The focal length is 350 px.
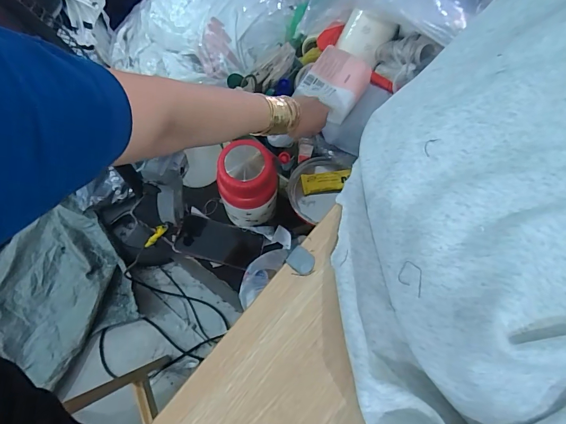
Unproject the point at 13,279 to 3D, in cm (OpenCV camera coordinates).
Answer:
(-79.6, 19.8, 104.7)

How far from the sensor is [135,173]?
39.18 inches

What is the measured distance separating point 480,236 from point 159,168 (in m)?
0.431

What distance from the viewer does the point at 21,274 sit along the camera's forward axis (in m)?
1.054

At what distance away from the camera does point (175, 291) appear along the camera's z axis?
42.33 inches

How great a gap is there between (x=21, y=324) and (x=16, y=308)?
0.161 ft

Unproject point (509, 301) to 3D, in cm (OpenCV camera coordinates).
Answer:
(14.1, 5.5, 22.0)

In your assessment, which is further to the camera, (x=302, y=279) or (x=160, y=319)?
(x=160, y=319)

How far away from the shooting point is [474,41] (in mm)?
339

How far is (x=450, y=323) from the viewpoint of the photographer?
0.236m

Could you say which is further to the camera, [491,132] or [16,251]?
[16,251]

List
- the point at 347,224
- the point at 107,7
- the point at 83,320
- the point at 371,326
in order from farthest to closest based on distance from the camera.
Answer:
1. the point at 107,7
2. the point at 83,320
3. the point at 347,224
4. the point at 371,326

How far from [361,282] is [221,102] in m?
0.222

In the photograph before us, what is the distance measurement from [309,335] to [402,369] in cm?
7.8

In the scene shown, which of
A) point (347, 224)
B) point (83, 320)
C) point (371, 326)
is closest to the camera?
point (371, 326)

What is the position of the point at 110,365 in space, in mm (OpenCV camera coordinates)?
(-480, 427, 985)

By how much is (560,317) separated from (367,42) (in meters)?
0.588

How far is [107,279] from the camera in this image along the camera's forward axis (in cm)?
105.2

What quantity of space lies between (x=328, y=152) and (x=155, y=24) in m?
0.823

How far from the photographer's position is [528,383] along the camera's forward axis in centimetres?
22.0

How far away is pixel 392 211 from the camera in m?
0.296

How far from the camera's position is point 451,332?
234mm
